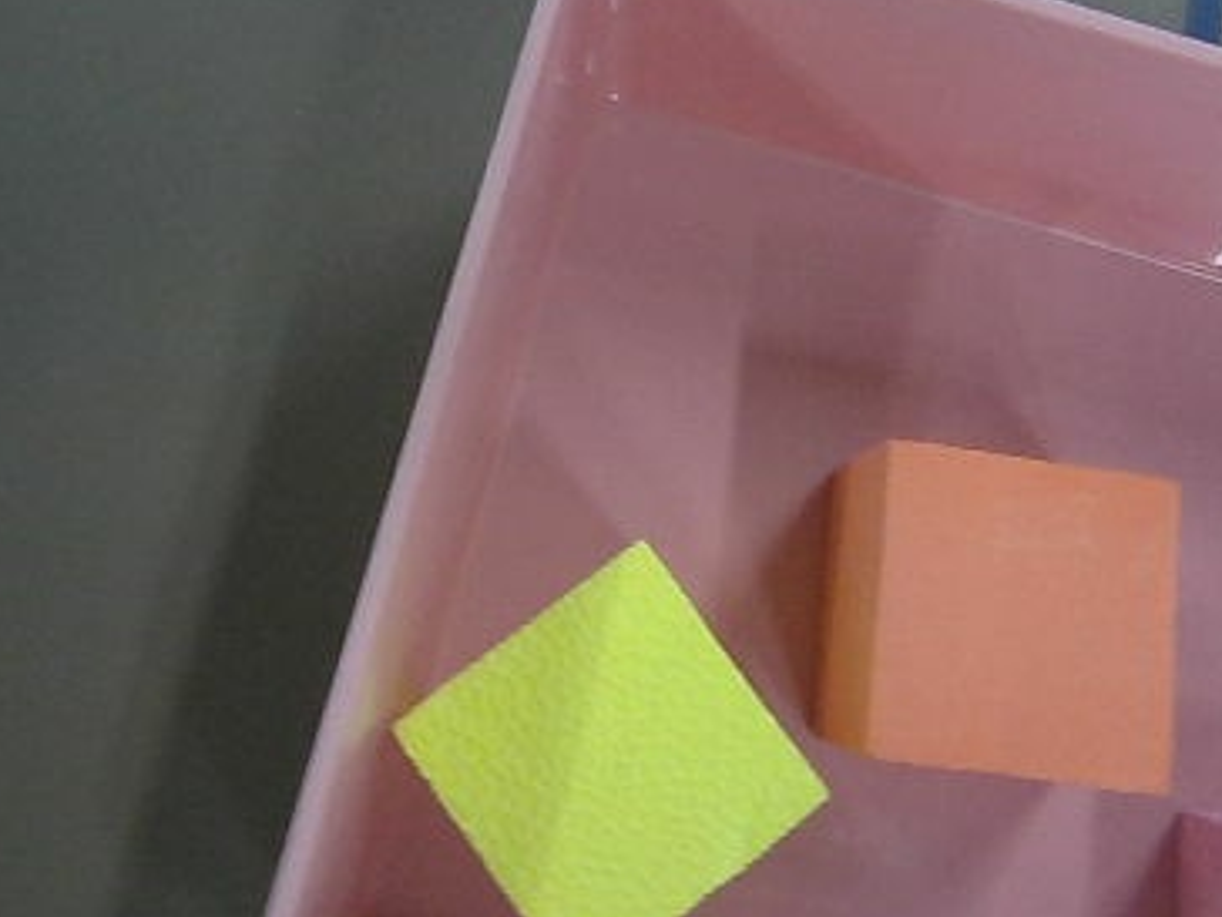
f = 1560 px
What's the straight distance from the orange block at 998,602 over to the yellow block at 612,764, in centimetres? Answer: 8.3
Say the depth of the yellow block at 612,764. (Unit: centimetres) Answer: 30.2
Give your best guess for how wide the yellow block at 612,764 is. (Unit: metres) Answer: 0.061
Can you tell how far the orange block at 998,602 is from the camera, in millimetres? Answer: 313
